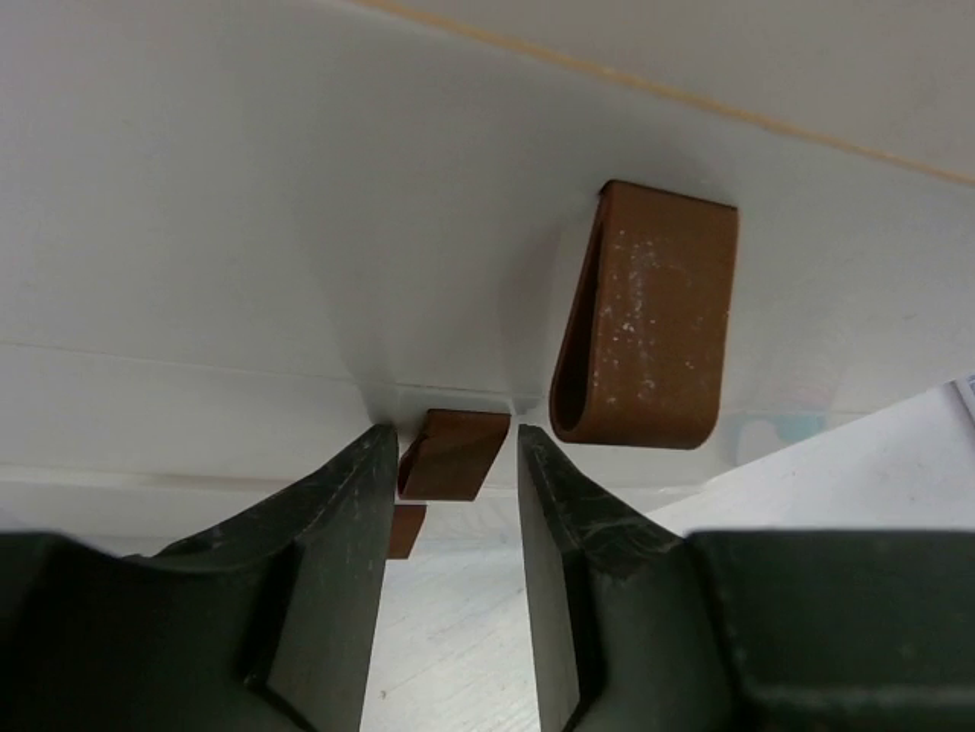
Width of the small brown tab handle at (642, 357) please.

21 millimeters

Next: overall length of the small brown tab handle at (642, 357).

34 millimeters

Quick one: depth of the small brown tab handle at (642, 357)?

77 millimeters

